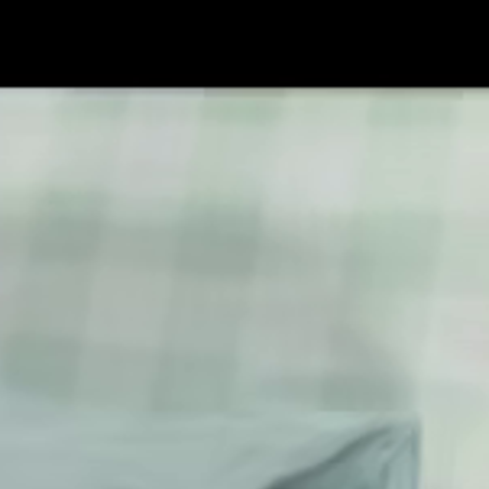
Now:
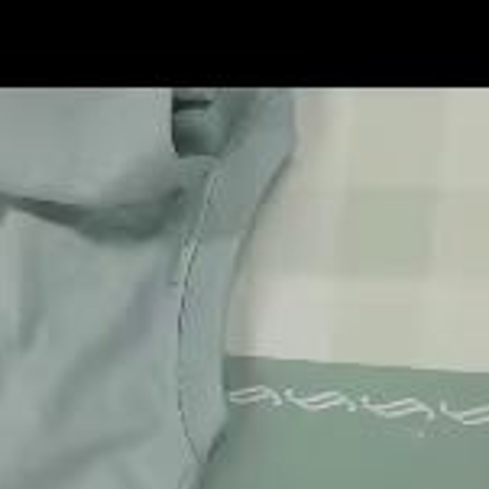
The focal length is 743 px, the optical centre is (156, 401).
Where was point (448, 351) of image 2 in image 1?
out of view
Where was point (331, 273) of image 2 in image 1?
out of view
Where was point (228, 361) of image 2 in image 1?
out of view
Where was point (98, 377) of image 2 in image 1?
out of view
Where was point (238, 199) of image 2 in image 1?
out of view
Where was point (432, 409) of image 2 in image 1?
out of view
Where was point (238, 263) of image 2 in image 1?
out of view
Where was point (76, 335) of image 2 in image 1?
out of view
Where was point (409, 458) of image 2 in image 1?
out of view
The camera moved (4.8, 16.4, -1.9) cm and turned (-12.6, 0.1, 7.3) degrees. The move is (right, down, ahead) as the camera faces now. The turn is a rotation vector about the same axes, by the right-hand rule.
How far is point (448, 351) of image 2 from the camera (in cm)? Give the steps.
In image 1: out of view, so can't triangulate
Depth by eye ≈ 33.2 cm
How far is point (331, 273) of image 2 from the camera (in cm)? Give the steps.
In image 1: out of view, so can't triangulate
Depth by eye ≈ 34.3 cm
